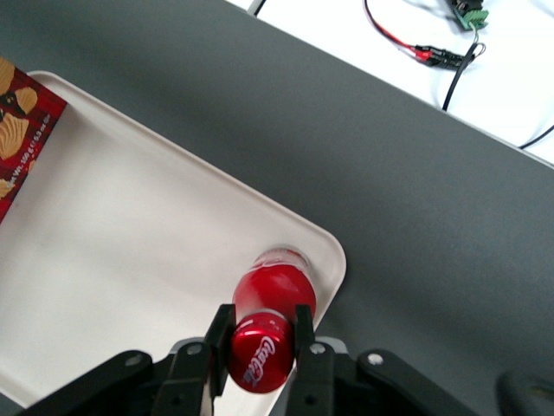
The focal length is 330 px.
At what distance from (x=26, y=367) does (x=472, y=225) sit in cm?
44.3

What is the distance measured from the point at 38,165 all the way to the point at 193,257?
0.569 ft

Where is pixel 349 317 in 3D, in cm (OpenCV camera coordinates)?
(6.4, 10.3, 31.4)

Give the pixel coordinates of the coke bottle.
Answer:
(269, 303)

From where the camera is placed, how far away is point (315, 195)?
0.329 meters

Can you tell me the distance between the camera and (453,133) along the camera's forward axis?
339 mm

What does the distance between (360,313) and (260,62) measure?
0.271 meters

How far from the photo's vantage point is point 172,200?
1.071 ft

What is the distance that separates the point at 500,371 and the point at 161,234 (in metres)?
0.346

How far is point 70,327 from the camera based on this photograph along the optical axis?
12.19 inches

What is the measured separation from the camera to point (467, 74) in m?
0.355

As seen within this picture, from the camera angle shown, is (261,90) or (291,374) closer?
(291,374)

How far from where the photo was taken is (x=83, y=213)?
324 millimetres

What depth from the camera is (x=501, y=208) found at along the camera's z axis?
33.0 centimetres

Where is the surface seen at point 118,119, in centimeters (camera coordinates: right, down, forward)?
(-16.5, -9.0, 33.6)

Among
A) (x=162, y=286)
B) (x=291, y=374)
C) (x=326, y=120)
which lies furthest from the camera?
(x=326, y=120)

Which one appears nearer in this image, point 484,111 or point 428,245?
point 428,245

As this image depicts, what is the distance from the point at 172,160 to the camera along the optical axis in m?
0.332
